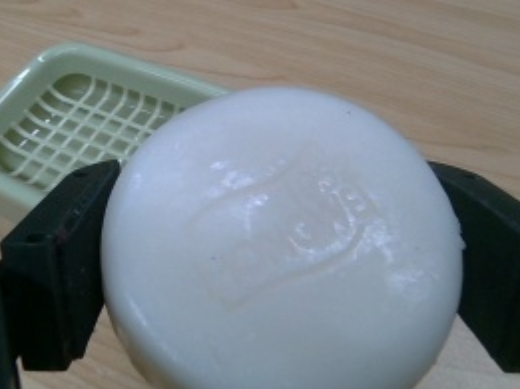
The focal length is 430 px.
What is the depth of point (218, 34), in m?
0.26
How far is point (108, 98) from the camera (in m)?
0.21
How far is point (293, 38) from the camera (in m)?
0.26
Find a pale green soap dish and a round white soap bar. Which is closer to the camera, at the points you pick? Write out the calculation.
Pale green soap dish: pixel (70, 118), depth ≈ 20.9 cm
Round white soap bar: pixel (281, 244), depth ≈ 6.8 cm
Comparison: 6.8 < 20.9
Closer to the camera: round white soap bar
